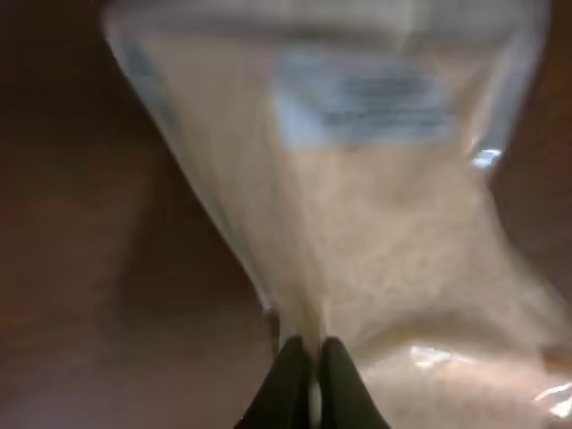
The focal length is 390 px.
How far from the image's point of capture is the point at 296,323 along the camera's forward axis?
16.3 centimetres

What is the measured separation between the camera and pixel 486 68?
0.146m

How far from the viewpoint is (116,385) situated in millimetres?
165

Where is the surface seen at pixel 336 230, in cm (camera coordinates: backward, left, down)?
(-15.5, -2.1, 0.6)

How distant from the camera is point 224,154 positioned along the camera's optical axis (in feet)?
0.487

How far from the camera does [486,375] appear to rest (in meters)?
0.171

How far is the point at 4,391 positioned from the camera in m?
0.164

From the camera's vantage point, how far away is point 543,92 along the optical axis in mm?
150

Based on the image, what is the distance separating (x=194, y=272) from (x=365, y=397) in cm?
10.6

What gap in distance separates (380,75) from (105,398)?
17.2 cm

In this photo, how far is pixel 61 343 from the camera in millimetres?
161

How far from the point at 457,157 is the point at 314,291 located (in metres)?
0.080

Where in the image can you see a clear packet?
(391,274)

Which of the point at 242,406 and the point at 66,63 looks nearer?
the point at 66,63

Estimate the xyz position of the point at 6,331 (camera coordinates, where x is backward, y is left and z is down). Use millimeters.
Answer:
(-159, 109, 46)

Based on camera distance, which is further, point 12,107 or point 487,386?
point 487,386

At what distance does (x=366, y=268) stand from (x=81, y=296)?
0.114m
